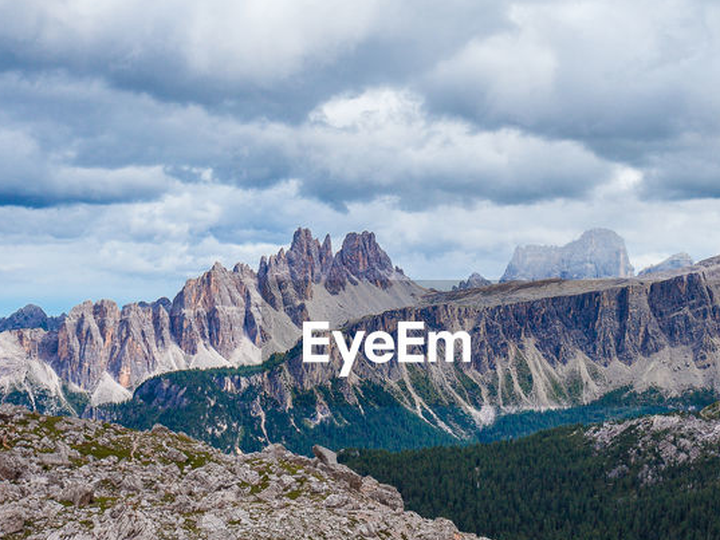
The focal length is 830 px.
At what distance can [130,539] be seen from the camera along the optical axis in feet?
213

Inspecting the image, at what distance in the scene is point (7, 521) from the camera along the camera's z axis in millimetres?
75042

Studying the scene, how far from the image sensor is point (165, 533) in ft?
223

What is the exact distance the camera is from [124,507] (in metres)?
78.0
